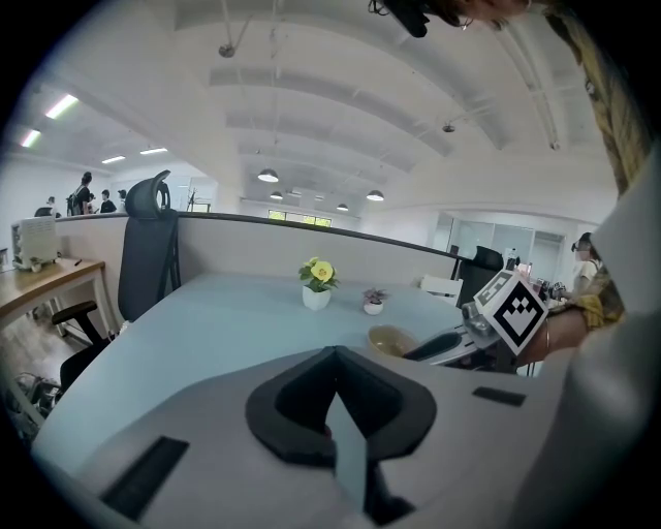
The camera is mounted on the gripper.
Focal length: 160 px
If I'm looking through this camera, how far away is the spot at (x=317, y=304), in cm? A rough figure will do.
45 cm from the camera.
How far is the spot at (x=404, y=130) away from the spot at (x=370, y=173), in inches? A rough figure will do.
About 76 in, straight-line.
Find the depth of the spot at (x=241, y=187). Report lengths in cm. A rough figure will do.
466 cm from the camera.
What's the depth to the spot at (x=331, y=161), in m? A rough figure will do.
It's 4.19 m away.
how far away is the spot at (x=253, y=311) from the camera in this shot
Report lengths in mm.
Somewhere near 390 mm.
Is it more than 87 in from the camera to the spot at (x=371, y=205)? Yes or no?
Yes.
